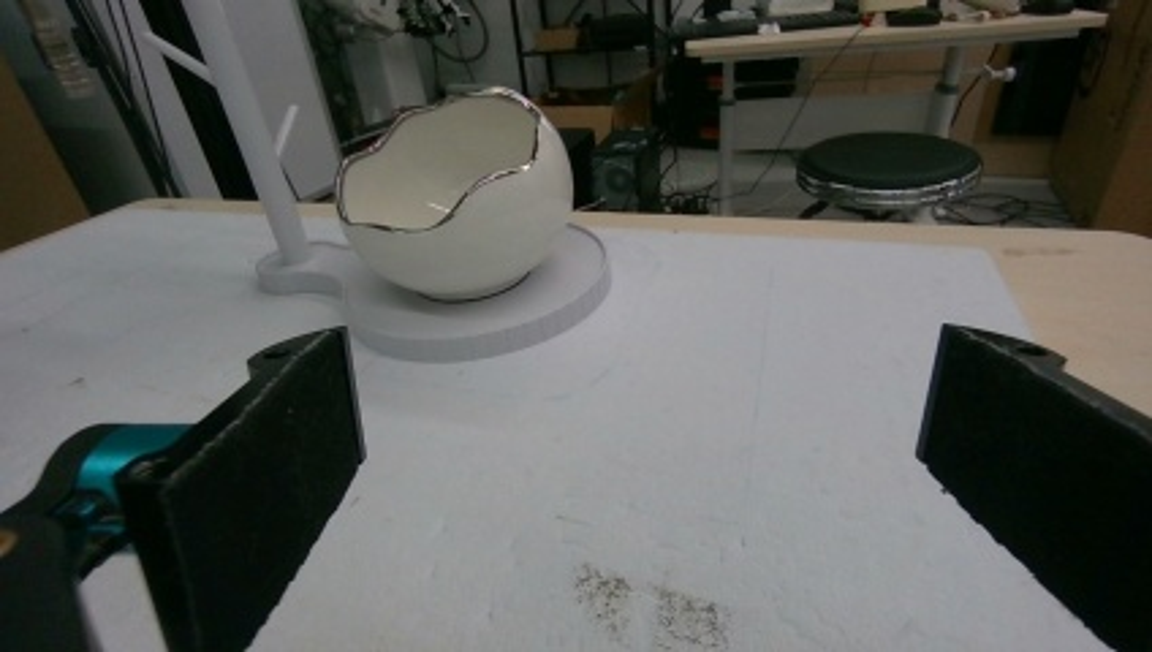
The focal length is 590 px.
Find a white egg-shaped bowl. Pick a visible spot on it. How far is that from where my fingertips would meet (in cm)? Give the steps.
Where the fingertips would meet: pixel (622, 359), depth: about 11.2 cm
White egg-shaped bowl: pixel (425, 237), depth: about 28.8 cm
Forward = object depth - fingertip depth = 28.8 - 11.2 = 17.6 cm
Right of the fingertips: about -8.2 cm
Down from the fingertips: about -4.9 cm
Straight-line distance = sqrt(forward^2 + right^2 + down^2) = sqrt(17.6^2 + (-8.2)^2 + (-4.9)^2) = 20.0 cm
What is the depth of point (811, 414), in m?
0.252
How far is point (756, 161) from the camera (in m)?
2.559
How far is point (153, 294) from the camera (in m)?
0.425
